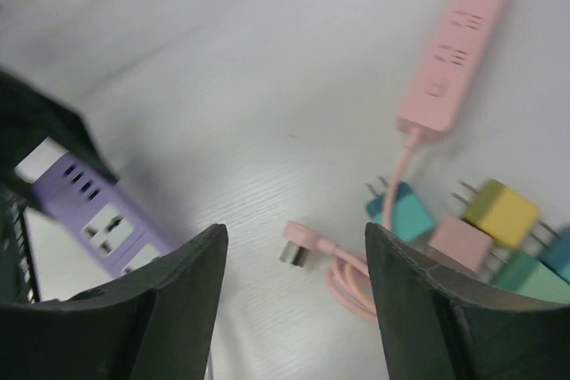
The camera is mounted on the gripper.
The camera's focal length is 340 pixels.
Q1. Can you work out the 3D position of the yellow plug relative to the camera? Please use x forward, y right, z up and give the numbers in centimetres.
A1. (27.0, 16.0, -1.8)

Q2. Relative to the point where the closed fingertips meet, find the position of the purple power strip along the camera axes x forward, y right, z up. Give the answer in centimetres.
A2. (13.1, -14.2, -2.3)

